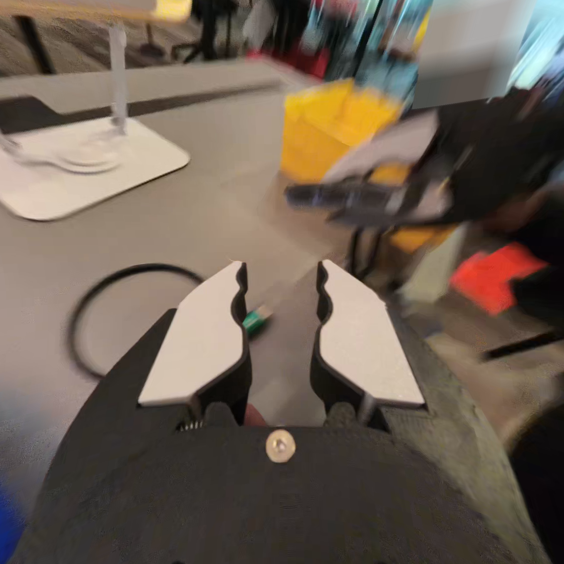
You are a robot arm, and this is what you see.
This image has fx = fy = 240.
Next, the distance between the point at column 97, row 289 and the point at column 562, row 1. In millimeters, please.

6396 mm

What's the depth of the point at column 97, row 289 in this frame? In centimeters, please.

23.0 cm

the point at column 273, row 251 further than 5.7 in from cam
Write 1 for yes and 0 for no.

1

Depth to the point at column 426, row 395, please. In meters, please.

0.062 m

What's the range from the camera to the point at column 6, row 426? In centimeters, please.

16.5 cm

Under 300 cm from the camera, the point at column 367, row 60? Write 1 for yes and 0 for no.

0

